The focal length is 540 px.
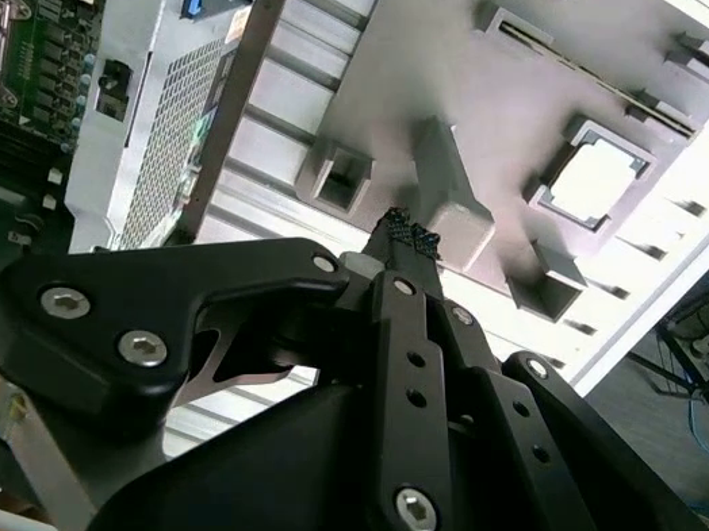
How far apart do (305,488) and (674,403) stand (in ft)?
5.853

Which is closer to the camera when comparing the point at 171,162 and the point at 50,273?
the point at 50,273

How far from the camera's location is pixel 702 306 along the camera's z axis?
1273 mm

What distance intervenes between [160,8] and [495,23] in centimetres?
19.3

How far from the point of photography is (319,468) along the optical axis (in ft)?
0.232

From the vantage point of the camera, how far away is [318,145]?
0.360m

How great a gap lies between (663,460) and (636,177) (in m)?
1.668

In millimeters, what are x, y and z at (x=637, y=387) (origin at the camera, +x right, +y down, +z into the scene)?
(816, 351, 1516)

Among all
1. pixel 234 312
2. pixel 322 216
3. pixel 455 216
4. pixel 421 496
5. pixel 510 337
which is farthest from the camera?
pixel 510 337

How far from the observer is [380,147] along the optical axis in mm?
358

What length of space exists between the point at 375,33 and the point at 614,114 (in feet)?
0.520

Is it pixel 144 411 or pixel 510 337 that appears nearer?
pixel 144 411

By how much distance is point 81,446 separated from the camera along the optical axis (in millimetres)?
68

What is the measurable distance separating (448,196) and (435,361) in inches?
5.64

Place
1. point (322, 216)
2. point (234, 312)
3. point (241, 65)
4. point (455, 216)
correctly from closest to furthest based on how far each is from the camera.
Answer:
point (234, 312) < point (455, 216) < point (241, 65) < point (322, 216)

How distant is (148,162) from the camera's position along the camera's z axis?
23.5cm

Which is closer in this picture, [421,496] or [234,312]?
[421,496]

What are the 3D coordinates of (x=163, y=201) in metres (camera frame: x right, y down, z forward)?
(-0.107, -0.035, 0.302)

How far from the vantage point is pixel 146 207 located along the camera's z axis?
0.268 metres

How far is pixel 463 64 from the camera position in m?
0.330

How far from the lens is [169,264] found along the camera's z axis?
0.302 ft

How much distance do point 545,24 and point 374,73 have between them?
10.4cm

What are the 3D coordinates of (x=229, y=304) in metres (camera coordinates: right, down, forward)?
(-0.022, 0.007, 0.093)
